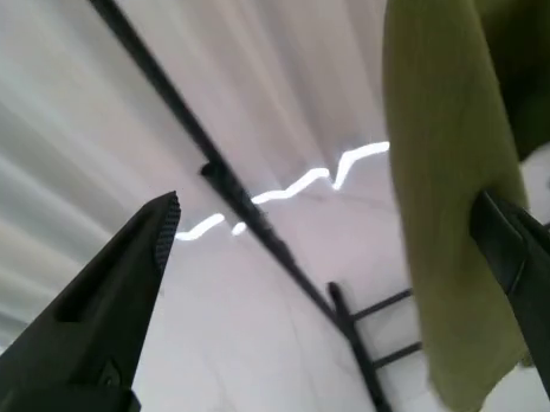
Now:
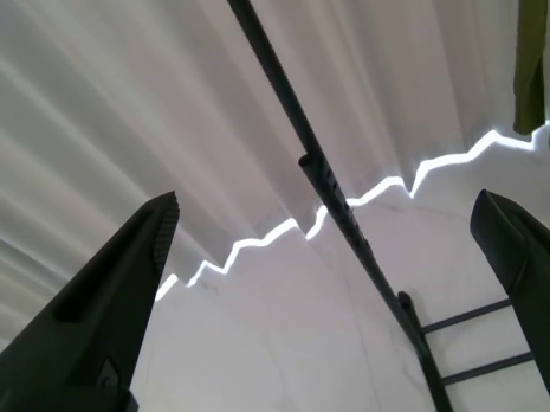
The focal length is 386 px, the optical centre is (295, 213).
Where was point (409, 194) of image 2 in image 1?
[333, 185]
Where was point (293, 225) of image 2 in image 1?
[220, 220]
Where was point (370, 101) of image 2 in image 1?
[289, 94]
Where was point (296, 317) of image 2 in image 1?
[229, 317]
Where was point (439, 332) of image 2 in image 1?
[367, 318]
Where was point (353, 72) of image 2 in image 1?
[269, 66]
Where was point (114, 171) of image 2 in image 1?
[14, 179]
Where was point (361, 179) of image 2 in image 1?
[285, 172]
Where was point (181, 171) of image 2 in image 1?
[94, 175]
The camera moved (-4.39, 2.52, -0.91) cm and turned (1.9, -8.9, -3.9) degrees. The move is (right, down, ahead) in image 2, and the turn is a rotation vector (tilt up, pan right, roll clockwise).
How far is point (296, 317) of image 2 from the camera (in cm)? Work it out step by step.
Same point in image 1: (229, 317)
Lens distortion: small
Corrected for the turn = (229, 317) rotated by (-1.9, 8.9, 3.9) degrees = (282, 326)
Parallax in x = 282 - 296 = -14 px
Pixels from centre = 282 - 295 = -13 px
Depth = (focal length * move right - pixels from centre * move ahead) / parallax = (386 * (-4.39) - (-13) * (-0.91)) / (-14) = (-1694.54 - 11.83) / (-14) = -1706.37 / (-14) = 121.9 cm
